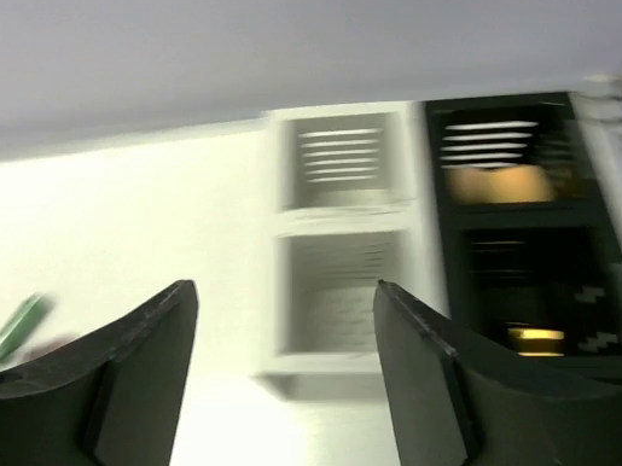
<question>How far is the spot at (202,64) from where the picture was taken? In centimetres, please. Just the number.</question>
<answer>45.4</answer>
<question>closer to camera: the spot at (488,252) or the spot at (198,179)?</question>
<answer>spot at (488,252)</answer>
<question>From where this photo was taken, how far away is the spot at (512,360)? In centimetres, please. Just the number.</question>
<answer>8.5</answer>
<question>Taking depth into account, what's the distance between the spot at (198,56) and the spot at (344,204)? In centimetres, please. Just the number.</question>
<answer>20.0</answer>
